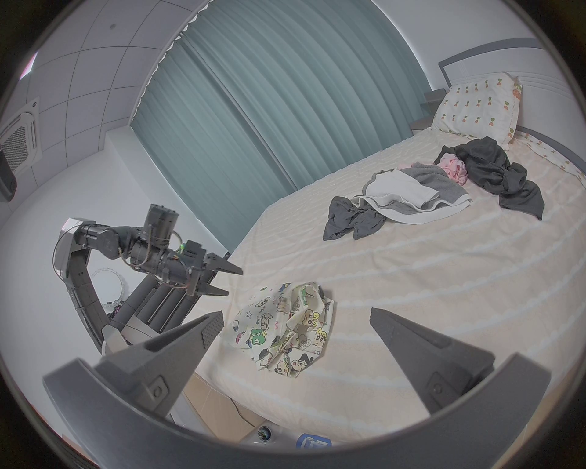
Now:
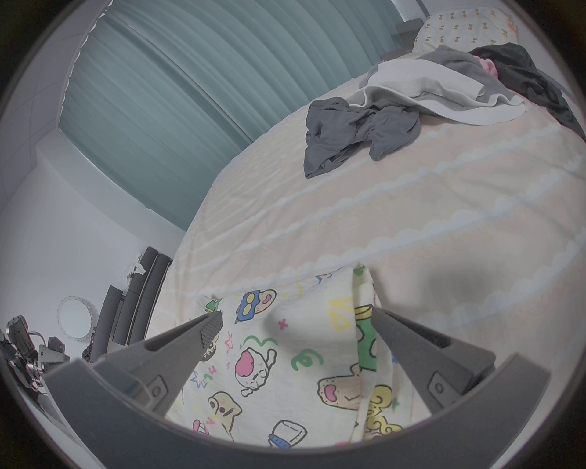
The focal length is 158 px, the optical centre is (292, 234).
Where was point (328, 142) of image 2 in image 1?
[336, 225]
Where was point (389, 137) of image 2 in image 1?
[361, 230]
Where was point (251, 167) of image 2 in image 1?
[294, 217]
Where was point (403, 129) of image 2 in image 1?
[369, 226]
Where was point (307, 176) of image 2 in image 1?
[323, 239]
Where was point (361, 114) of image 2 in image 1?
[355, 212]
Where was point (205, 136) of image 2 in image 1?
[260, 176]
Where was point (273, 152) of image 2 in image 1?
[309, 211]
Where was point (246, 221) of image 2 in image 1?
[287, 255]
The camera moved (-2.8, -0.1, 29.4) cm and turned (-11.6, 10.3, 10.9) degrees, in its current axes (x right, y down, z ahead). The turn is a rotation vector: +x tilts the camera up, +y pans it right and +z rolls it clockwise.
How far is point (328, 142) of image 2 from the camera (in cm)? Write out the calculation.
Match in image 1: (336, 225)
Lens distortion: too large to triangulate
Depth ~ 24.9 cm
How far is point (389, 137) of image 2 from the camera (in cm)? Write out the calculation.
Match in image 1: (361, 230)
Lens distortion: too large to triangulate
Depth ~ 18.5 cm
